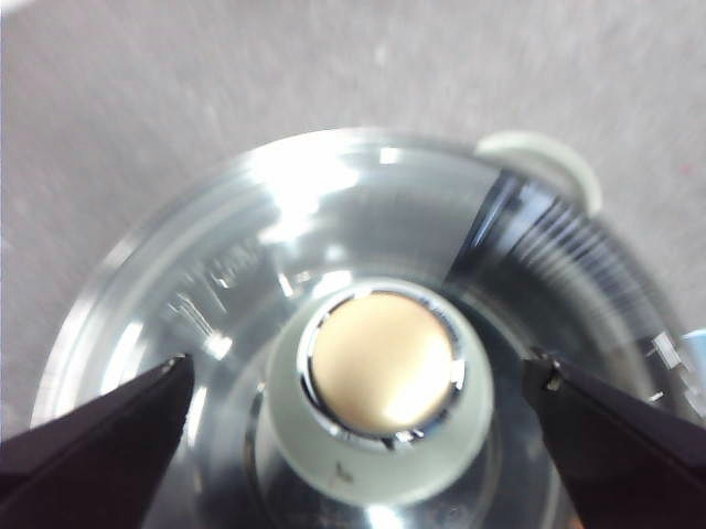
fingertip centering move for the knob located at (381, 374) (centimetres; positive means right and down) = [0.5, 0.2]
